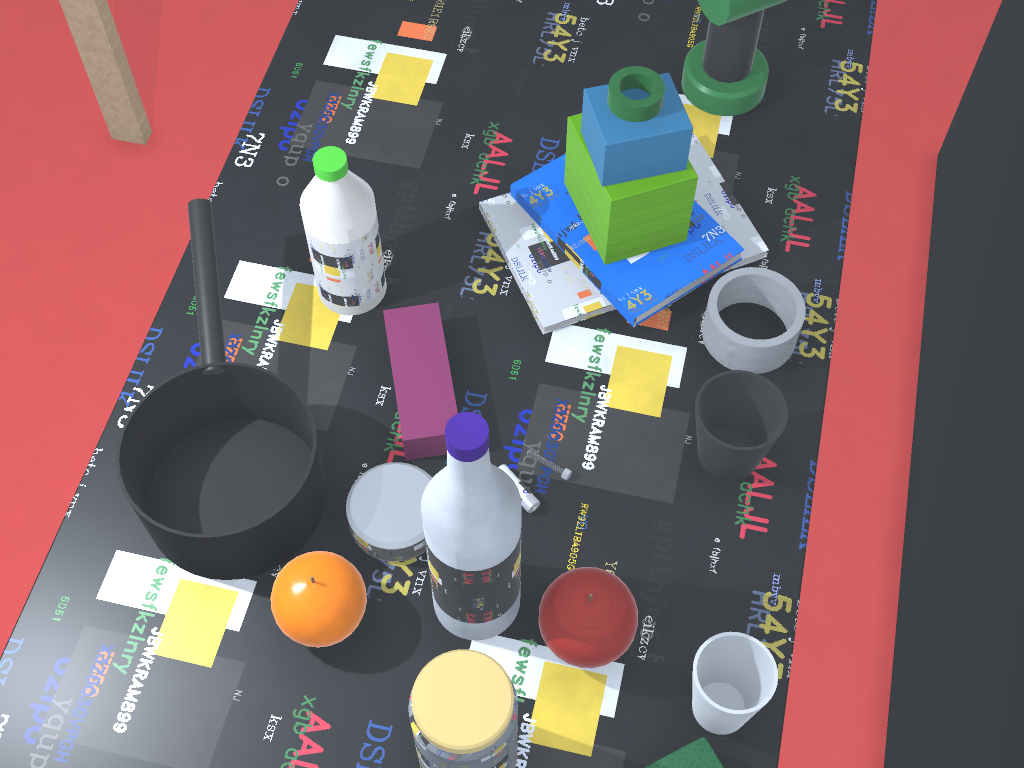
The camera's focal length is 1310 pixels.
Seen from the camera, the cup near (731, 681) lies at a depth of 110 cm.
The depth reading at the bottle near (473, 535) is 96 cm.
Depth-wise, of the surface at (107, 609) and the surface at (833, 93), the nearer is the surface at (107, 609).
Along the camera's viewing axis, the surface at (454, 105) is 145 cm out.
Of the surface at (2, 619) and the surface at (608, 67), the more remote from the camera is the surface at (2, 619).
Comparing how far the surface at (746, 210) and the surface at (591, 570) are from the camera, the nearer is the surface at (591, 570).
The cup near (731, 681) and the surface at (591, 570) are 15 cm apart.
